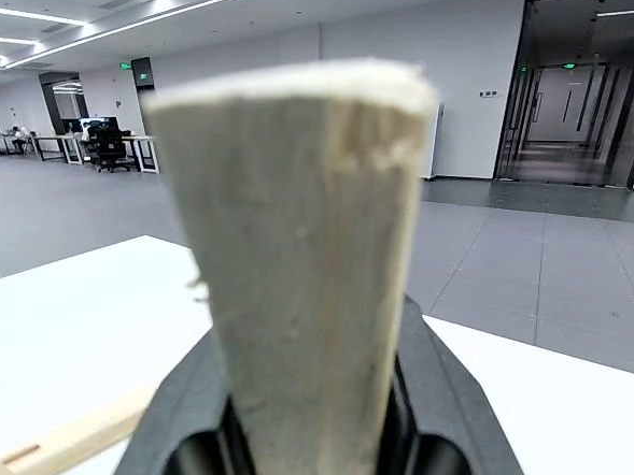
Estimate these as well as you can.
Prompt: Camera-to-pixel (406, 459) range? Use a full sentence.
Response: In camera coordinates, pixel (406, 459) has a depth of 5.5 centimetres.

Prompt: Camera-to-pixel (245, 234) range? Use a full sentence.
Response: In camera coordinates, pixel (245, 234) has a depth of 5.2 centimetres.

Prompt: Camera-to-pixel (554, 404) range? Use a full sentence.
Response: In camera coordinates, pixel (554, 404) has a depth of 29.4 centimetres.

Prompt: Camera-to-pixel (258, 465) range? Use a full sentence.
Response: In camera coordinates, pixel (258, 465) has a depth of 6.2 centimetres.

